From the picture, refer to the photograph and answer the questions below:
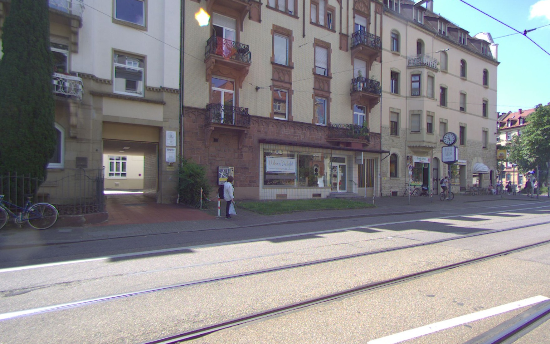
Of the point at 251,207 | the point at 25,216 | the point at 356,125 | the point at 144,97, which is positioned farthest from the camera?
the point at 356,125

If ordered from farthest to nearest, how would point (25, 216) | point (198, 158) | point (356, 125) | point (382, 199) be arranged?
point (356, 125), point (382, 199), point (198, 158), point (25, 216)

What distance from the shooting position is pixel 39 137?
30.2 ft

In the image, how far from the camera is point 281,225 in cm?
991

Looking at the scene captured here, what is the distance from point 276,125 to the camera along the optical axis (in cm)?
2016

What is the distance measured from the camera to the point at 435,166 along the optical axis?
30302 millimetres

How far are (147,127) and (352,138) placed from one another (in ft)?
45.4

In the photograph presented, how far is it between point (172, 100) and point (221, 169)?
4.40 meters

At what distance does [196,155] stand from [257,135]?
4125 millimetres

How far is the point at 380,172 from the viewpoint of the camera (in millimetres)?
25642

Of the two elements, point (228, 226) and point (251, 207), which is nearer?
point (228, 226)

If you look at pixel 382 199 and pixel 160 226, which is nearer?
pixel 160 226

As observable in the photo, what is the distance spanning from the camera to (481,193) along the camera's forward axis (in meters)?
31.5

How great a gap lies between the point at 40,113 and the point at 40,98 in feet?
1.44

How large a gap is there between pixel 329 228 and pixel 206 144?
10.4 m

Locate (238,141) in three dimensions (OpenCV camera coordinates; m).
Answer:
(-2.21, -1.73, 18.53)

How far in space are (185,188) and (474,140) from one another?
33380 millimetres

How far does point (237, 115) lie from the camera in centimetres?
1857

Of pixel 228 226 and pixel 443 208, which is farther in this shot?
pixel 443 208

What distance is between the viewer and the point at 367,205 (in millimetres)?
16613

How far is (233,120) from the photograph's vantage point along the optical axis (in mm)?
18511

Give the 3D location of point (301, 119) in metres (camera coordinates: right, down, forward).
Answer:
(1.82, -3.46, 21.17)

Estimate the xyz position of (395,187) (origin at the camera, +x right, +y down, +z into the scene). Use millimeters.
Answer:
(10467, 1267, 26502)
